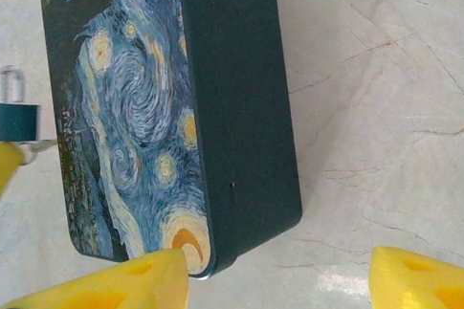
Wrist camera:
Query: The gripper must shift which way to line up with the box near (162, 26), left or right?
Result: I'm going with left.
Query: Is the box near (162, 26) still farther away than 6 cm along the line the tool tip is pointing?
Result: Yes
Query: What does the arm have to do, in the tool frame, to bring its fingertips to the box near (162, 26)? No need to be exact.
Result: In the end effector's own frame, reaching the box near (162, 26) takes a move of 5 cm to the left, 4 cm up and 10 cm forward.
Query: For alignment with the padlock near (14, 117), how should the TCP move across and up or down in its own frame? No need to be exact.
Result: Shift 17 cm to the left and 3 cm down.
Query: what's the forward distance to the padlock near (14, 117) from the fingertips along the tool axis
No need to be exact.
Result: 15 cm.
